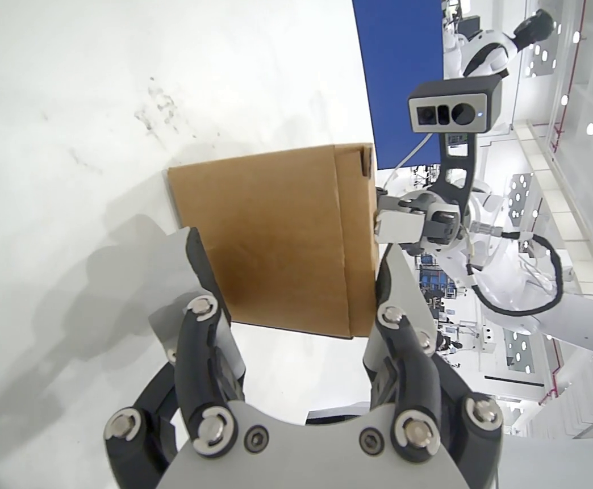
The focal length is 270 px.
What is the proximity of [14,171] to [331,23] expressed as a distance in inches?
13.92

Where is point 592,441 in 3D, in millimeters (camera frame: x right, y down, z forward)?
(395, 263, 295)

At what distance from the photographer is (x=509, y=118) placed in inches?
239.33

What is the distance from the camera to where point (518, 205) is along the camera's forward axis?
5998mm

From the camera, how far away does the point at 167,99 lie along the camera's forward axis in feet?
0.427

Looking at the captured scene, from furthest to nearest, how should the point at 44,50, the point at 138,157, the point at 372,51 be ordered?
1. the point at 372,51
2. the point at 138,157
3. the point at 44,50

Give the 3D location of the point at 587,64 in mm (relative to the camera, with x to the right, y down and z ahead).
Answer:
(5794, -3636, 4652)

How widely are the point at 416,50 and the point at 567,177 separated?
7.497 meters

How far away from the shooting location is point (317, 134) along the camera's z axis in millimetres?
282

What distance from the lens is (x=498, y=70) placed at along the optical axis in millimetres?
1648

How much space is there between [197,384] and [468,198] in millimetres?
270

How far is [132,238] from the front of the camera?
0.116 m

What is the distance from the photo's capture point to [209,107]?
0.153m

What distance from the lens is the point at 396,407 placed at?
0.063 meters

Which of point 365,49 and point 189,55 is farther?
point 365,49

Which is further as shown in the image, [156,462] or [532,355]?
[532,355]

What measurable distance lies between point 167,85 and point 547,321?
0.598 metres

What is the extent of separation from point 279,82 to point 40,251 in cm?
19.7

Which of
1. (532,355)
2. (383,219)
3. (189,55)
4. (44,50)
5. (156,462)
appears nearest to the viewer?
(156,462)

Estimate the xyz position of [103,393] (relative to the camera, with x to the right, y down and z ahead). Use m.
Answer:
(-0.075, 0.058, 0.104)

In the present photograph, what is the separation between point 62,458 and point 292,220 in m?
0.120

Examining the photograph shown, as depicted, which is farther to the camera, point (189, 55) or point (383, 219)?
point (383, 219)

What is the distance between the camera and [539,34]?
1.570m
